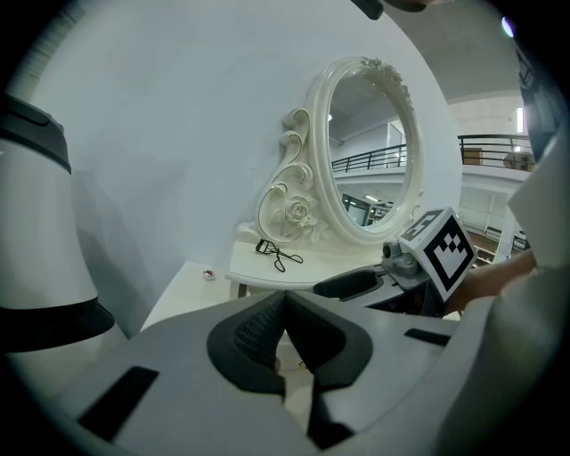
Along the optical axis, the point at column 346, row 265 lies beyond the black eyelash curler located at column 278, row 252 by 5.9 cm.
Measured point to point, the point at column 344, row 289 and the black eyelash curler located at column 278, row 252 are 13.8 cm apart.
The z-distance from the camera to the point at column 344, row 289 is 18.7 cm.
The point at column 349, row 264 is at a depth of 34.6 cm.
Of the point at column 386, row 242 and the point at column 327, row 232, the more distant from the viewpoint is the point at column 327, row 232.
The point at column 287, row 275 sits 21.4 cm from the camera.
